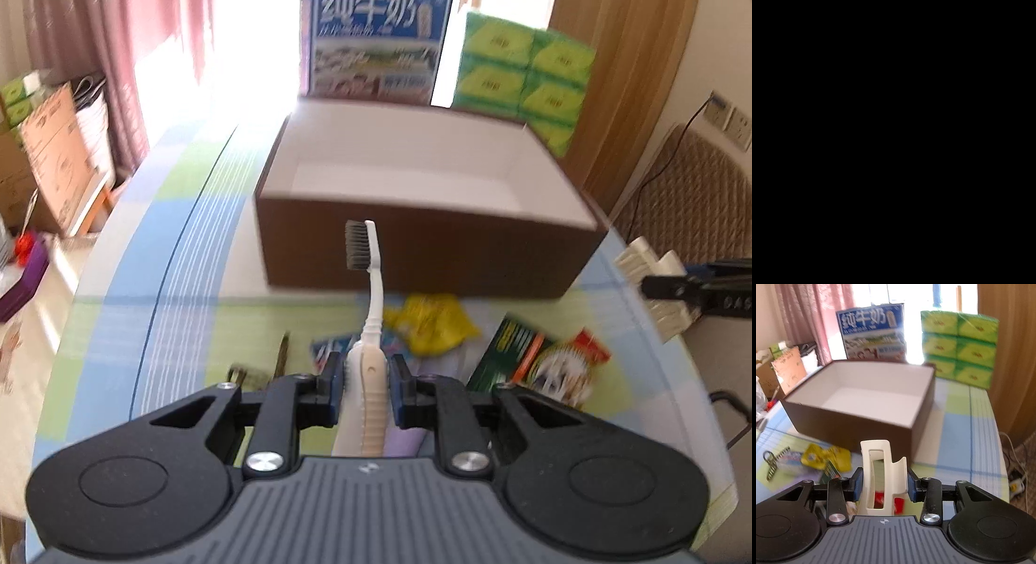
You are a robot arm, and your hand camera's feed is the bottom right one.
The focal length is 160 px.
| the blue carton at column 872, row 331 camera range (centimeters) | 47.9 |
| the surface at column 810, row 445 depth from viewpoint (centimeters) | 34.7 |
| the surface at column 868, row 408 camera range (centimeters) | 46.6 |
| the surface at column 948, row 340 depth value (centimeters) | 47.0 |
